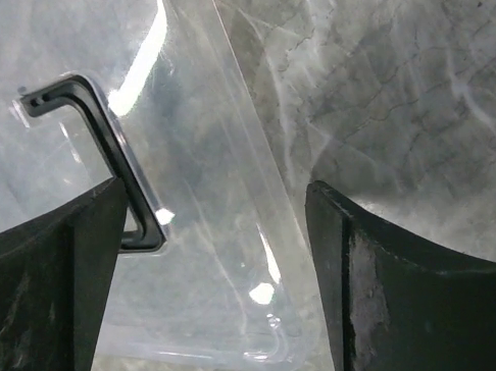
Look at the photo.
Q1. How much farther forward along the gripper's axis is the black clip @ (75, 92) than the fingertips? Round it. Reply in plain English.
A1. The along-axis distance from the fingertips to the black clip @ (75, 92) works out to 2 inches.

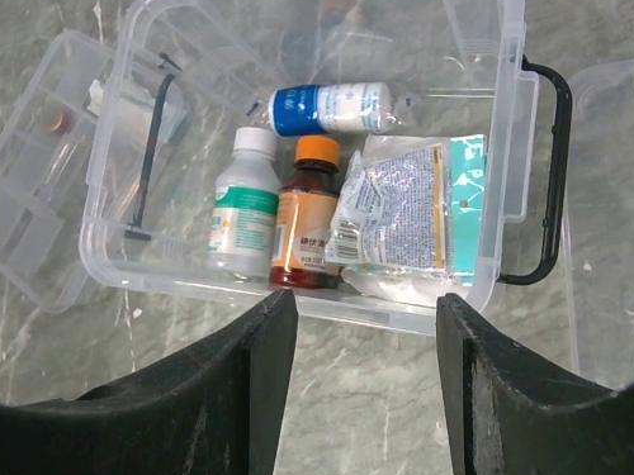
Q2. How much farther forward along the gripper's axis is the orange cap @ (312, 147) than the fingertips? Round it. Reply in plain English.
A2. The along-axis distance from the fingertips to the orange cap @ (312, 147) works out to 7 inches.

